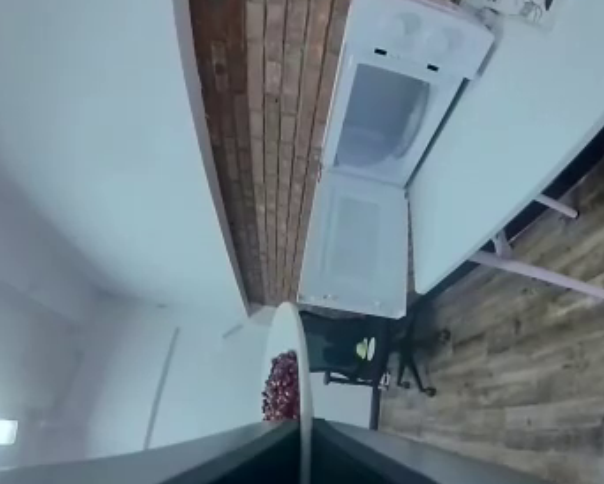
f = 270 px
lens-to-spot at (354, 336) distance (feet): 6
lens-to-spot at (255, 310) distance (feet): 8
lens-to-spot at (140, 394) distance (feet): 6
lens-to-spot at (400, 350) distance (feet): 6
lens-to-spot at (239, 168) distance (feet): 4
